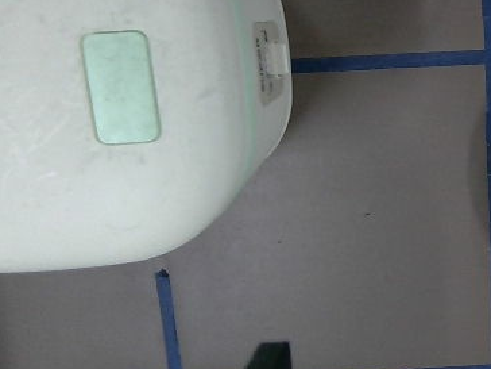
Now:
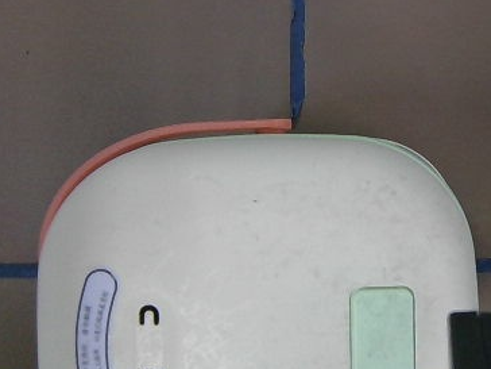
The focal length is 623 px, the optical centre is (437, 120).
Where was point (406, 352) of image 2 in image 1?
[144, 95]
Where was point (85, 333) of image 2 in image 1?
out of view
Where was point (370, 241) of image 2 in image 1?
out of view
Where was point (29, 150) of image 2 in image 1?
out of view
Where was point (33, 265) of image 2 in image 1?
out of view
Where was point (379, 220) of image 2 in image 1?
out of view
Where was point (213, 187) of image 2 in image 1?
out of view
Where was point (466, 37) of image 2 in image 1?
out of view
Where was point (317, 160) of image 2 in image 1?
out of view
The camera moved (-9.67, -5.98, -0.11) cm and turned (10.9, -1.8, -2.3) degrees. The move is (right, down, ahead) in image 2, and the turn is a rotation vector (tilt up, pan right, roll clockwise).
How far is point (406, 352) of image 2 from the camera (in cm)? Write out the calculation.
Match in image 1: (144, 95)
Lens distortion: small
With the camera's turn undone = (144, 95) rotated by (-10.9, 1.8, 2.3) degrees = (164, 202)
Disparity in x = 164 − 406 = -242 px
Pixels from centre = 164 − 437 = -273 px
Depth = (focal length × move right − pixels from centre × move ahead) ÷ disparity = (623 × (-9.67) − (-273) × (-0.11)) ÷ (-242) = (-6024.41 − 30.03) ÷ (-242) = -6054.44 ÷ (-242) = 25.0 cm
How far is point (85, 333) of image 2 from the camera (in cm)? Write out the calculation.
Match in image 1: out of view, so can't triangulate
Estimated depth ≈ 25.1 cm
